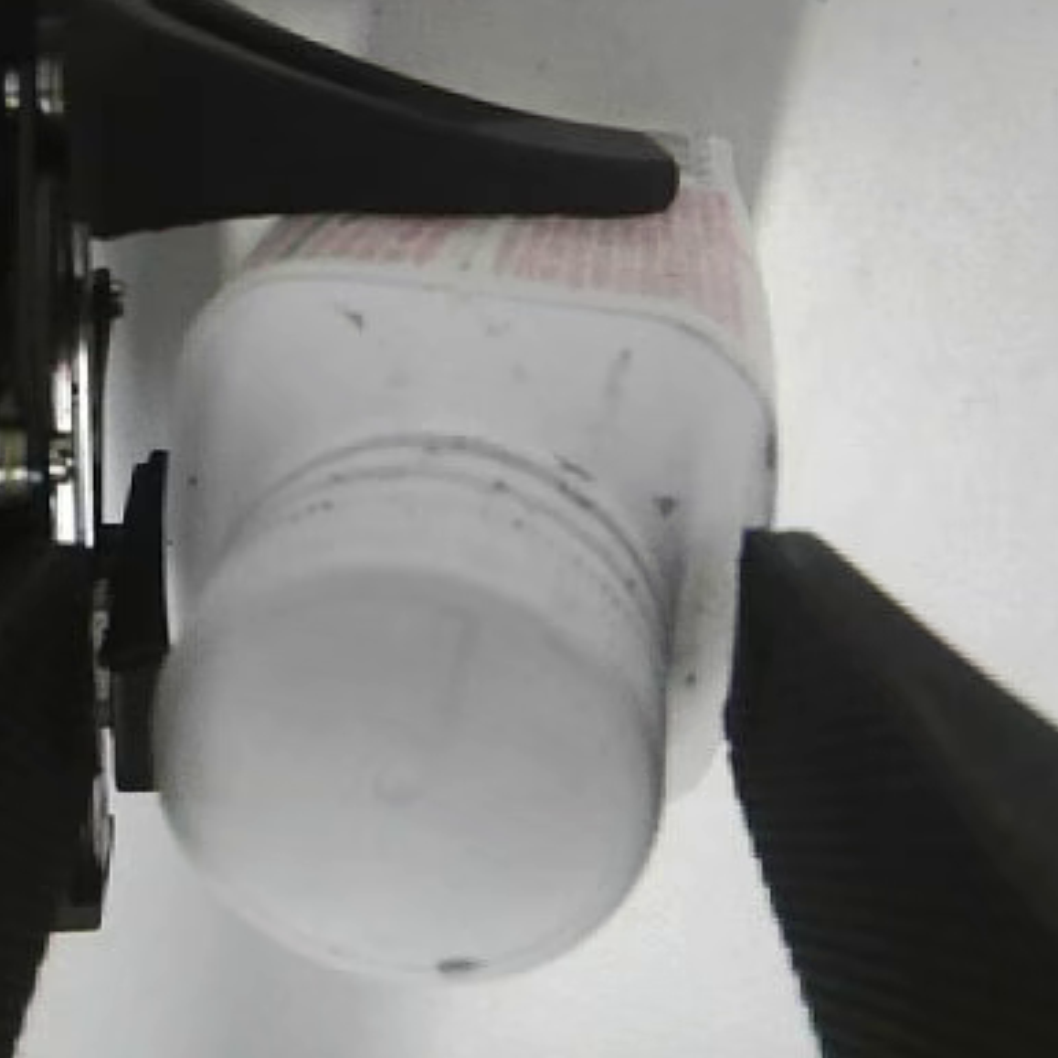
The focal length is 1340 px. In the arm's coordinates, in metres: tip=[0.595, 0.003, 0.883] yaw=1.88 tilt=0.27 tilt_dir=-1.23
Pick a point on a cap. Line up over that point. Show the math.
Cap: pixel (426, 774)
Going straight down, the gripper lands at: (415, 635)
Error right in the picture ≈ 0.007 m
Error up in the picture ≈ 0.006 m (measured in the arm's xy plane; from this camera angle, the point appears below the landing spot)
Picture right, in the arm's axes = (cos(yaw), sin(yaw)) = (cos(1.88), sin(1.88)) = (-0.304, 0.953)
Picture up, in the arm's axes = (-sin(yaw), cos(yaw)) = (-0.953, -0.304)
Move = error right × picture right + error up × picture up = 0.007 × (-0.304, 0.953) + 0.006 × (-0.953, -0.304) = (-0.008, 0.005) m
Goal = tip + move = (0.595, 0.003) + (-0.008, 0.005) = (0.587, 0.008) m
Distance to move = √((-0.008)² + 0.005²) = 0.009 m
Lined up already (within 0.02 m)? 0.009 < 0.02, so yes
